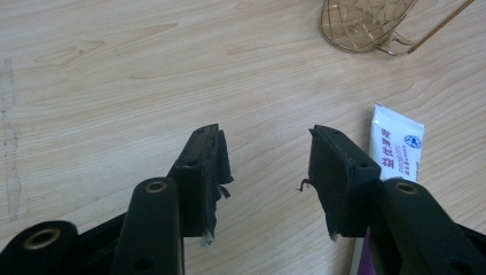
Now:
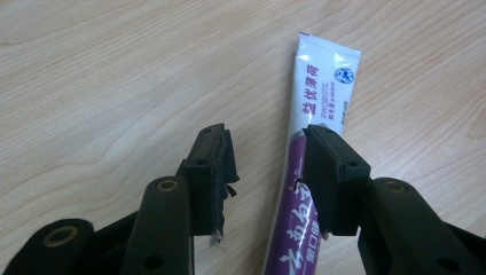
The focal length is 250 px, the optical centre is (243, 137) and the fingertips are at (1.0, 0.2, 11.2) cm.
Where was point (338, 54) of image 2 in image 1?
[405, 124]
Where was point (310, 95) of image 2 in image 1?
[387, 152]
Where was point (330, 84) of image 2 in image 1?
[402, 146]
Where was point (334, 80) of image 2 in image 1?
[404, 144]
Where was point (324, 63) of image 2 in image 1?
[395, 129]
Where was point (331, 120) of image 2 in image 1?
[408, 176]
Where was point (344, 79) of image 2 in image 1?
[413, 144]
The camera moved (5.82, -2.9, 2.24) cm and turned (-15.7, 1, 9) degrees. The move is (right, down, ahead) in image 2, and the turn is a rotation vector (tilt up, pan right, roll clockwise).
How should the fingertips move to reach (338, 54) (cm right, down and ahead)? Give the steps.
Match in image 1: (405, 124)
Lens distortion: small
Corrected for the turn = (405, 124) rotated by (15.7, -1, -9) degrees = (400, 26)
Shift in x = 400 - 338 = 62 px
Pixels from centre = 400 - 243 = 157 px
Depth = (focal length * move right - pixels from centre * move ahead) / shift = (250 * 5.82 - 157 * 2.24) / 62 = (1455 - 351.68) / 62 = 1103.32 / 62 = 17.8 cm
Right of the camera = (x - centre x) * depth / focal length = (338 - 243) * 17.8 / 250 = 6.8 cm
Down from the camera = (y - centre y) * depth / focal length = (54 - 137) * 17.8 / 250 = -5.9 cm
Offset = (right, down, depth) - fingertips = (6.8, -5.9, 17.8) - (1.0, 0.2, 11.2) = (5.8, -6.1, 6.6) cm
Between the fingers? no
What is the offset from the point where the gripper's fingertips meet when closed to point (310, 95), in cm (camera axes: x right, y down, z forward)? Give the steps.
Match in image 1: (387, 152)
Lens distortion: small
Corrected for the turn = (387, 152) rotated by (15.7, -1, -9) degrees = (381, 60)
Shift in x = 381 - 310 = 71 px
Pixels from centre = 381 - 243 = 138 px
Depth = (focal length * move right - pixels from centre * move ahead) / shift = (250 * 5.82 - 138 * 2.24) / 71 = (1455 - 309.12) / 71 = 1145.88 / 71 = 16.1 cm
Right of the camera = (x - centre x) * depth / focal length = (310 - 243) * 16.1 / 250 = 4.3 cm
Down from the camera = (y - centre y) * depth / focal length = (95 - 137) * 16.1 / 250 = -2.7 cm
Offset = (right, down, depth) - fingertips = (4.3, -2.7, 16.1) - (1.0, 0.2, 11.2) = (3.3, -2.9, 4.9) cm
Between the fingers? no
